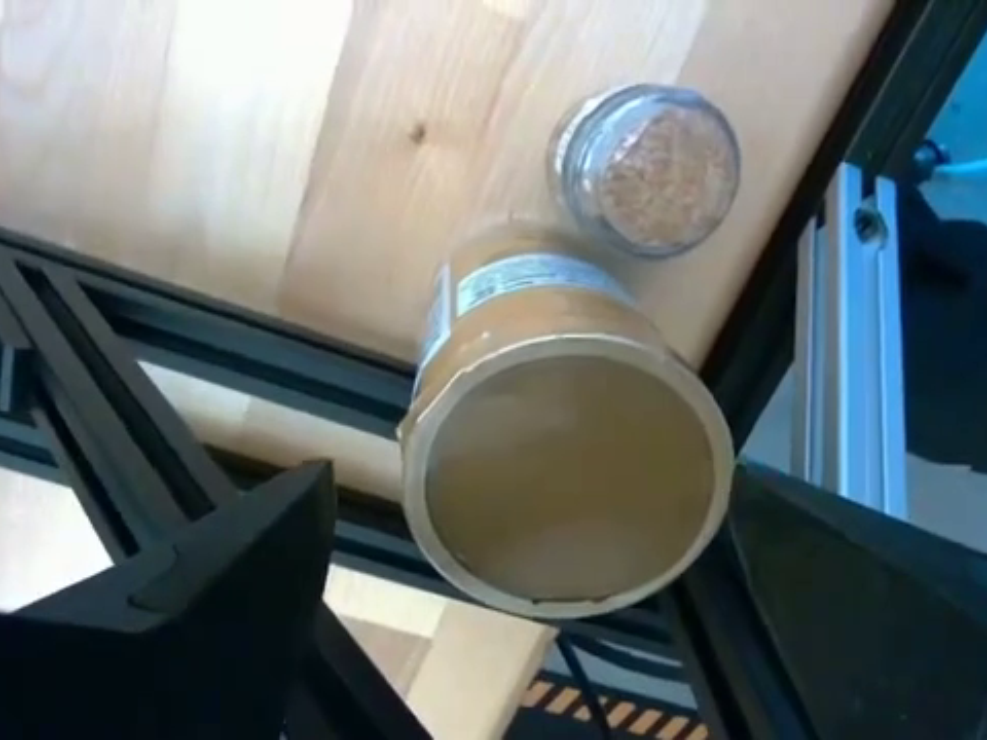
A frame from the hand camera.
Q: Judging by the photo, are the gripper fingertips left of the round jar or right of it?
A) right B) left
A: B
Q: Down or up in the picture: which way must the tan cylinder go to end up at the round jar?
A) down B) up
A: B
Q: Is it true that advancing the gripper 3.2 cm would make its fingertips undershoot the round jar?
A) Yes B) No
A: A
